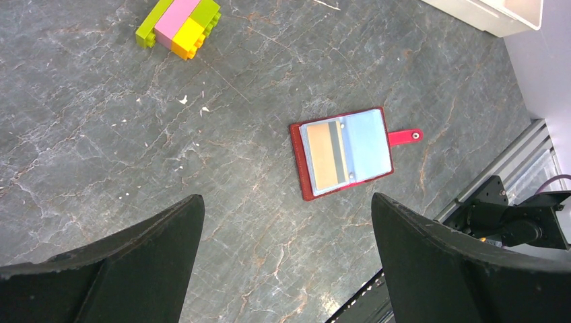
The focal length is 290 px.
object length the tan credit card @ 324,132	9 cm
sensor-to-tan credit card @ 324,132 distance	39 cm
